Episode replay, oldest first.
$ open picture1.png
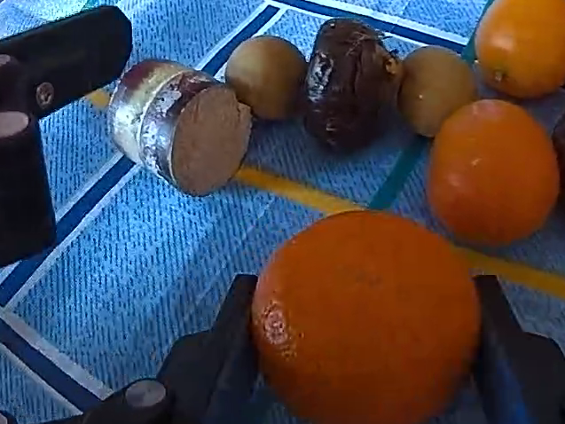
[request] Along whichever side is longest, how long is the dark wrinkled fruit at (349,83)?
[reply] 3.7 centimetres
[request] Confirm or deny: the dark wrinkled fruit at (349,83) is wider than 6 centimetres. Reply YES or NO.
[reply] NO
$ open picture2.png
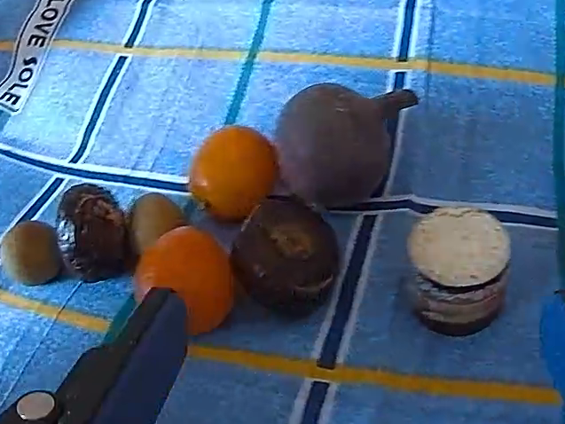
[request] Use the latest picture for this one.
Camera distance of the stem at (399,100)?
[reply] 20.8 centimetres
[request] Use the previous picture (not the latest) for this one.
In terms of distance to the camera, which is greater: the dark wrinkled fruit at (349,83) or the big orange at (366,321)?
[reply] the dark wrinkled fruit
